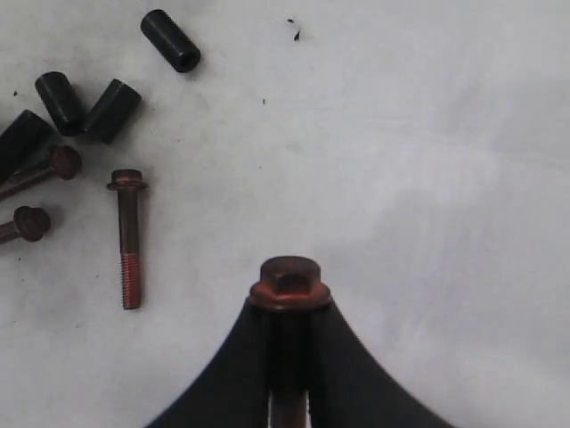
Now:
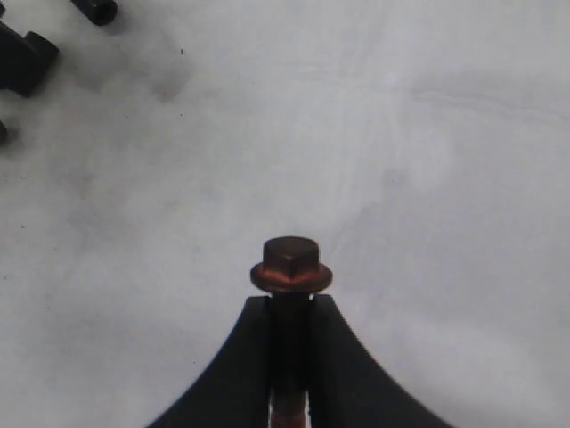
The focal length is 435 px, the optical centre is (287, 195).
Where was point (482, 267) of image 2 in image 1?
out of view
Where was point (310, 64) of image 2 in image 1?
[398, 118]
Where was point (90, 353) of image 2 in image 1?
[157, 414]
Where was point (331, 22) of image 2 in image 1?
[423, 74]
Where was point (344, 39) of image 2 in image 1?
[436, 92]
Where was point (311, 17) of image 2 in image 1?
[401, 68]
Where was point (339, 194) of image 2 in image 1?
[426, 261]
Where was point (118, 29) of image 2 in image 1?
[199, 76]
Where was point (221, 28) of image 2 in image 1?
[305, 77]
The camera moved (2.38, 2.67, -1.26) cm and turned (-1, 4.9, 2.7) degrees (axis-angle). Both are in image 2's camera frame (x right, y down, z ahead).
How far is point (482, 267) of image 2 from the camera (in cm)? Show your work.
In image 1: out of view, so can't triangulate
Depth ~ 23.1 cm
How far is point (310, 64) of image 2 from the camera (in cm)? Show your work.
In image 1: (398, 118)
Lens distortion: small
With the camera's turn undone = (398, 118) rotated by (1, -4.9, -2.7) degrees = (356, 107)
Parallax in x = 356 - 310 = 46 px
Pixels from centre = 356 - 287 = 69 px
Depth = (focal length * move right - pixels from centre * move ahead) / parallax = (435 * 2.38 - 69 * (-1.26)) / 46 = (1035.3 - (-86.94)) / 46 = 1122.24 / 46 = 24.4 cm
